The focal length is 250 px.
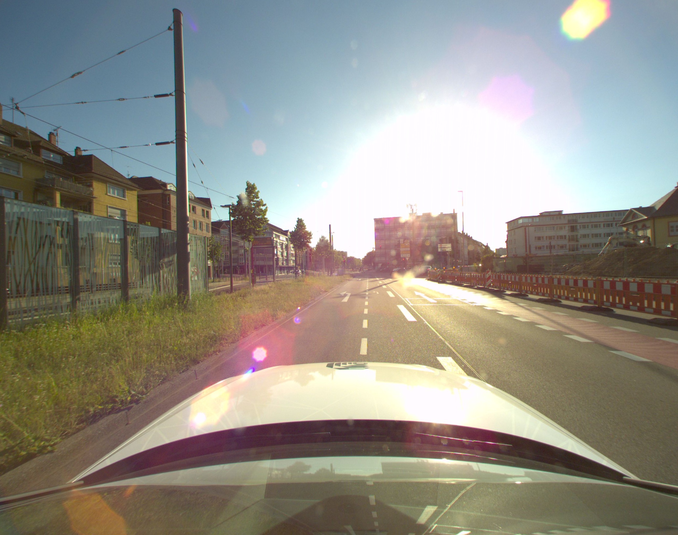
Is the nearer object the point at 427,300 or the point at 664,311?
the point at 664,311

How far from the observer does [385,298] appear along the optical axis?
12.4 metres

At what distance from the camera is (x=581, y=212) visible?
75206 mm

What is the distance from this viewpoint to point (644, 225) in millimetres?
47875

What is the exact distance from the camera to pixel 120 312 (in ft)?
21.8

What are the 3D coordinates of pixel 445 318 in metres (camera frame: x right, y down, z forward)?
(2.97, 1.53, 7.41)

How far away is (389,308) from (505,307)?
429 cm

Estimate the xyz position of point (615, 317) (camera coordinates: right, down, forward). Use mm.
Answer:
(7948, 1473, 7416)

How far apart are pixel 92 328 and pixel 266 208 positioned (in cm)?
835

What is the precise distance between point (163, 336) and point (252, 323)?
1.99 metres

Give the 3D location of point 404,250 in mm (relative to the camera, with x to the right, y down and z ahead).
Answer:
(12166, -3055, 51319)

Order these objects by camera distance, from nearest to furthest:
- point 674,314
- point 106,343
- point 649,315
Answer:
point 106,343
point 674,314
point 649,315

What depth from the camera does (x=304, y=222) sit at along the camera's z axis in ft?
71.9

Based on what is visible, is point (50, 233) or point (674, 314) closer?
point (50, 233)

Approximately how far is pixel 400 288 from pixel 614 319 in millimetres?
11537

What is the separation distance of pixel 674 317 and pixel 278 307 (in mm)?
10949

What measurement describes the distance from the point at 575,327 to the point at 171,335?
9222 mm

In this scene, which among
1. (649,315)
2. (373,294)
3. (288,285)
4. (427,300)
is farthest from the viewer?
(288,285)

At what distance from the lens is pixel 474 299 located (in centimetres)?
1177

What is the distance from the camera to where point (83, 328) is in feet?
16.3

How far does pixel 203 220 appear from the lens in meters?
57.5

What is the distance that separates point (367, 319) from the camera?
24.6ft

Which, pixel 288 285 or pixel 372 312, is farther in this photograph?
pixel 288 285
